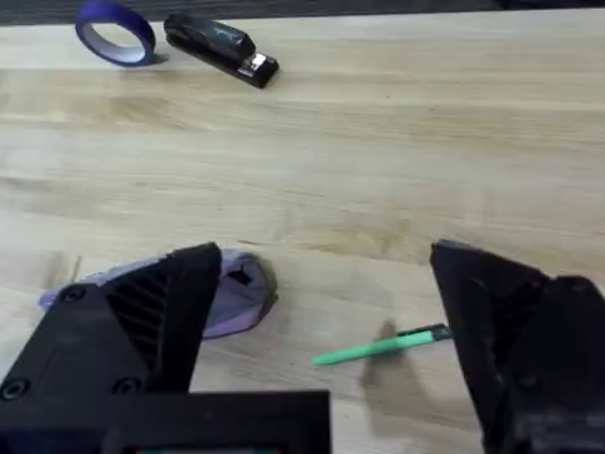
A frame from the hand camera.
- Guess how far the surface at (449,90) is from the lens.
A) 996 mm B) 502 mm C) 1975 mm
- B) 502 mm
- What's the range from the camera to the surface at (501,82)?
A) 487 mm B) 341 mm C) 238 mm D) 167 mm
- A) 487 mm
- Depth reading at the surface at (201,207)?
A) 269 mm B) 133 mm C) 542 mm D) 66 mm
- C) 542 mm
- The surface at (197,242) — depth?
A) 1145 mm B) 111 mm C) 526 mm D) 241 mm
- C) 526 mm
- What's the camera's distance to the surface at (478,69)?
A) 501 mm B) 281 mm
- A) 501 mm
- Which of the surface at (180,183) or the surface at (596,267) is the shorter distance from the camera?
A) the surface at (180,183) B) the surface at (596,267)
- B) the surface at (596,267)
